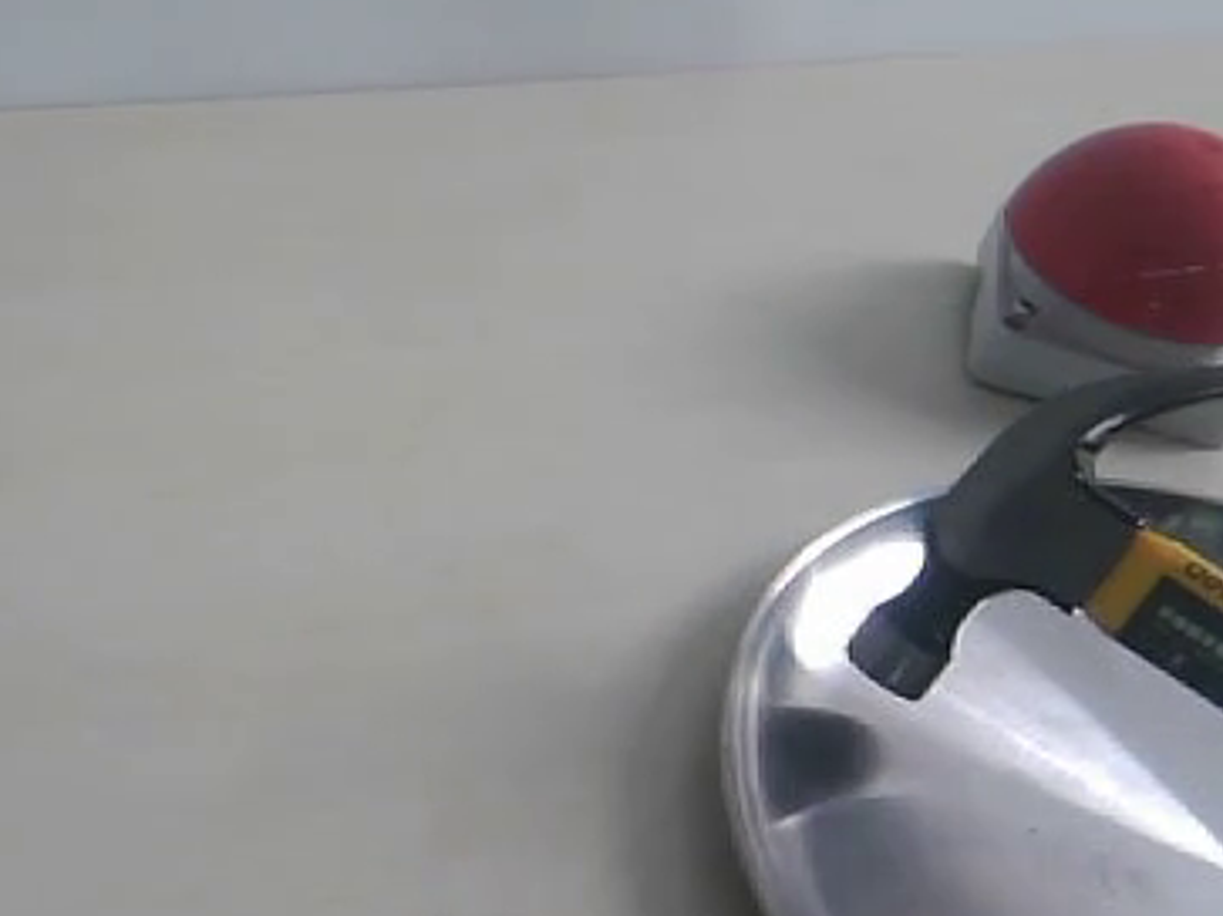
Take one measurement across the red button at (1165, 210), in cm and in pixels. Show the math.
Real size ≈ 6.7 cm
Opposite edges: (1128, 324), (1193, 129)
Apparent size = √((1193 - 1128)² + (324 - 129)²) = 206 px
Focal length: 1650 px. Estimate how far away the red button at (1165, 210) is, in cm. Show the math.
Depth = focal length × real size / apparent size = 1650 × 6.7 / 206 = 53.7 cm
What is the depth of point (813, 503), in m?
0.48
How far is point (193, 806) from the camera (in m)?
0.37
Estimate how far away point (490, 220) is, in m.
0.58
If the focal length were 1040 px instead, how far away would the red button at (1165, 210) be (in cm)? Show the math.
Depth = focal length × real size / apparent size = 1040 × 6.7 / 206 = 33.8 cm
